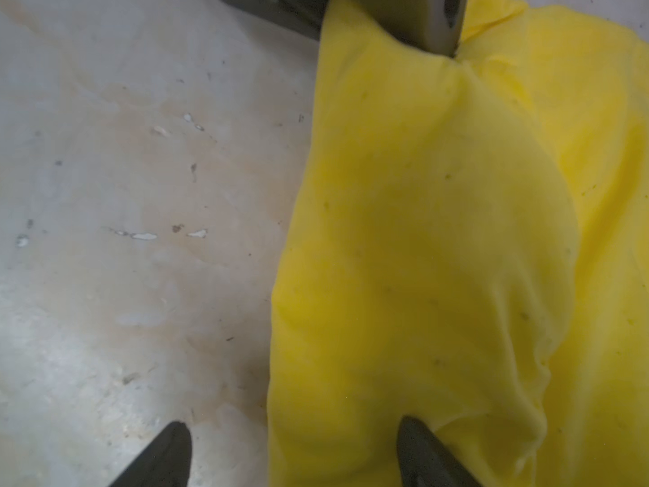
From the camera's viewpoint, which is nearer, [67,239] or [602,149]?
[67,239]

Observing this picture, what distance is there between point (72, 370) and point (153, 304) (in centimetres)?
3.7

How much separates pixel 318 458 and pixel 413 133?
0.095 meters

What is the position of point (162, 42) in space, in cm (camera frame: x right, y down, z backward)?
(-7.0, -8.1, -12.5)

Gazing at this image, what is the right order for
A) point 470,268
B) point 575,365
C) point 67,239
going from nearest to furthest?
point 470,268 → point 67,239 → point 575,365

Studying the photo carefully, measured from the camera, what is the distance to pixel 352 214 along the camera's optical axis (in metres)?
0.094

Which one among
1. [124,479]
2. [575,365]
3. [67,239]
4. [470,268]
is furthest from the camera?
[575,365]

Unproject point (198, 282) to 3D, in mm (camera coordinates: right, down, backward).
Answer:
(-55, 16, -126)

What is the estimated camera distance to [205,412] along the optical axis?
12.4cm

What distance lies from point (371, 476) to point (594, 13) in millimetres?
288

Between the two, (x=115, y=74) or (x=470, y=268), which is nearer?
(x=470, y=268)

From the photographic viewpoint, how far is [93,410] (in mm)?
110

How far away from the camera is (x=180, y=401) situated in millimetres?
121

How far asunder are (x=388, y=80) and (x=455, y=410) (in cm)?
9.2

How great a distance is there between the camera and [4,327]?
102mm

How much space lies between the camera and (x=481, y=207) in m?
0.089

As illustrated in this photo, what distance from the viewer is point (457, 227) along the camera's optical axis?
8.9cm

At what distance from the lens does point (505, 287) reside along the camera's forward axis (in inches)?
3.55

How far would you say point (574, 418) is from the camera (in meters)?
0.151

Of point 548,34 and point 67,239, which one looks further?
point 548,34

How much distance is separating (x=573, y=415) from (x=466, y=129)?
0.142m

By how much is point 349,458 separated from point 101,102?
15.4 centimetres

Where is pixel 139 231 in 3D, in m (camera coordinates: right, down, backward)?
(-0.077, -0.004, -0.119)
